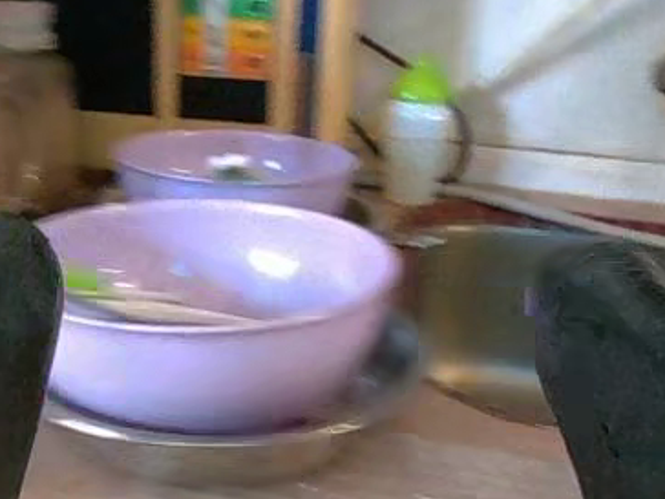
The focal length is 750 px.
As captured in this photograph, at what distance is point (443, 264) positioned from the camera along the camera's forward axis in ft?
1.913

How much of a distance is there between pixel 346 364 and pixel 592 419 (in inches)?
6.35

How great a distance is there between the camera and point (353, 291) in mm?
291

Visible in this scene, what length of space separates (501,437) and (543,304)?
0.674 ft

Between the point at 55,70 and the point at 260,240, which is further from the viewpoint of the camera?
the point at 55,70

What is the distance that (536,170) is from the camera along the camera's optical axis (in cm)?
66.9

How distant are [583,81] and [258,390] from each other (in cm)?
51.1

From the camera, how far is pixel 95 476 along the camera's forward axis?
24.5 centimetres

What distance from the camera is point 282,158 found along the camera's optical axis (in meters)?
0.485

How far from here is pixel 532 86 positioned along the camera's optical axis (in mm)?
650

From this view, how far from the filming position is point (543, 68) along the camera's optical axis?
0.644 metres

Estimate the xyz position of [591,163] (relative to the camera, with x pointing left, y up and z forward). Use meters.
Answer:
(-0.220, 0.074, 0.662)

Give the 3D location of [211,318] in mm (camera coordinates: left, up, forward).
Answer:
(44, -25, 263)

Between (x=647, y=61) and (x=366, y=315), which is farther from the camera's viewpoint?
(x=647, y=61)

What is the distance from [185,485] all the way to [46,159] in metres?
0.287

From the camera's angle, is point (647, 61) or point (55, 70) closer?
point (55, 70)

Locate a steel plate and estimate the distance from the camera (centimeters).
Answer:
(262,441), 23.3 centimeters

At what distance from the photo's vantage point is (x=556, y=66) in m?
0.643
